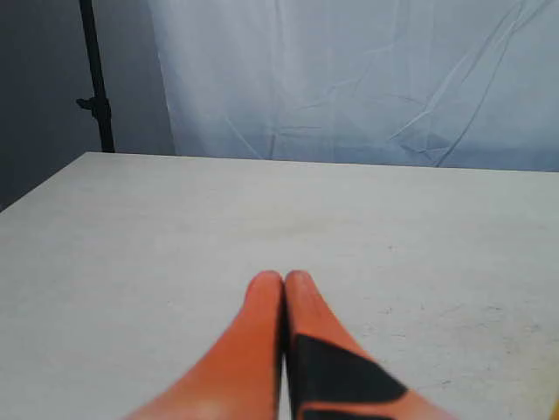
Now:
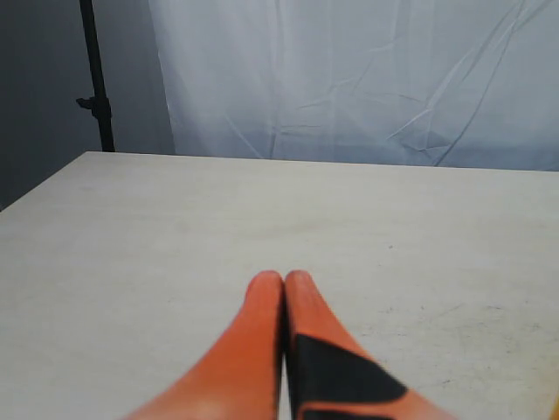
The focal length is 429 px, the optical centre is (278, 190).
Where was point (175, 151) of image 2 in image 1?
[175, 152]
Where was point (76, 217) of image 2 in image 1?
[75, 217]
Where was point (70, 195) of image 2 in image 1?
[69, 195]
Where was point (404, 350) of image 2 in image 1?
[404, 351]
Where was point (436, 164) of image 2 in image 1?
[436, 165]
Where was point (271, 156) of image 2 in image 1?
[270, 156]
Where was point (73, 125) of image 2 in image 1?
[73, 126]
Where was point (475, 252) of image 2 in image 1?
[475, 253]
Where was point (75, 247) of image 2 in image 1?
[75, 247]
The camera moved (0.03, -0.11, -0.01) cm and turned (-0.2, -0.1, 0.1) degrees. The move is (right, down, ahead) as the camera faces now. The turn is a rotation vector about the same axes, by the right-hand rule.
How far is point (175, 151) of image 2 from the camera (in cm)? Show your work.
Match in image 1: (175, 152)
Lens distortion: small
Corrected for the turn = (175, 152) rotated by (0.2, 0.1, -0.1) degrees = (176, 151)
Parallax in x = 176 - 175 = 1 px, too small to triangulate
Estimated depth ≈ 80.5 cm
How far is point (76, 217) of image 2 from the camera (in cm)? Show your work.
Match in image 1: (75, 217)
Lens distortion: small
Corrected for the turn = (75, 217) rotated by (0.2, 0.1, -0.1) degrees = (76, 216)
Parallax in y = 216 - 217 = -1 px, too small to triangulate
Estimated depth ≈ 53.5 cm
